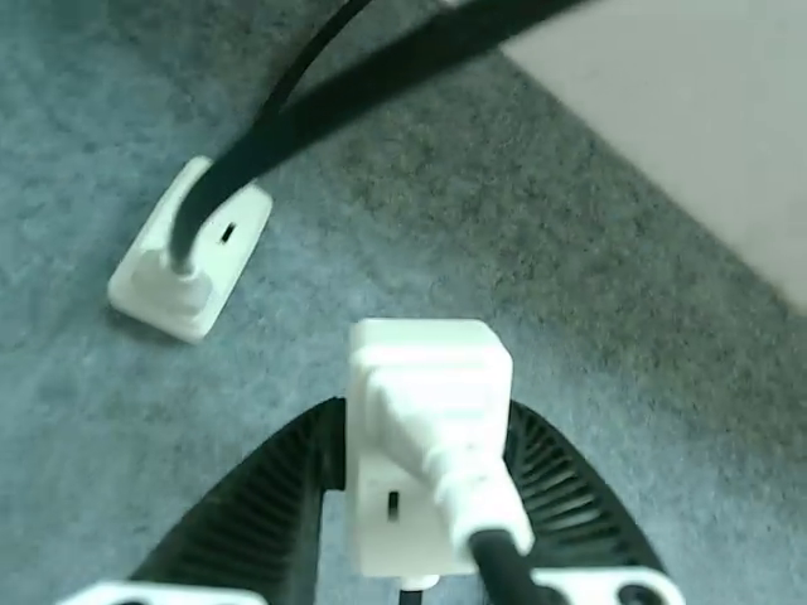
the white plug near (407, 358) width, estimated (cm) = 3
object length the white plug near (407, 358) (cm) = 5
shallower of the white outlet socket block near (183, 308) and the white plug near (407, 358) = white plug
